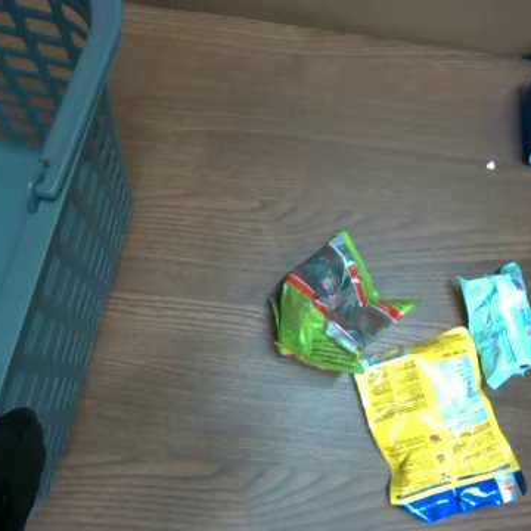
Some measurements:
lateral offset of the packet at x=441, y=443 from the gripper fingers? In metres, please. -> 0.153 metres to the right or so.
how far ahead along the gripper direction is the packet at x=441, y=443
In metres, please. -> The packet at x=441, y=443: 0.280 metres.
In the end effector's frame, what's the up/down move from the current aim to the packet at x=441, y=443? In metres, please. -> About 0.296 metres down.
